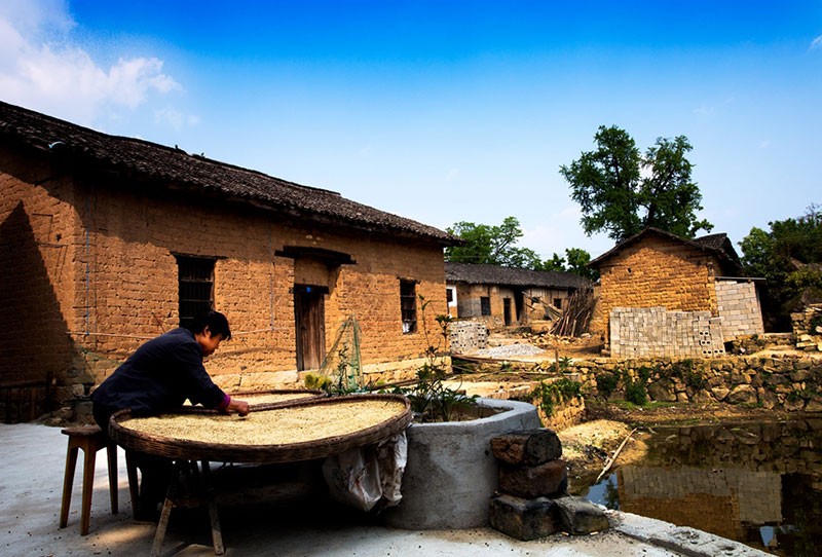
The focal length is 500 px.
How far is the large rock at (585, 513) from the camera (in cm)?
294.3
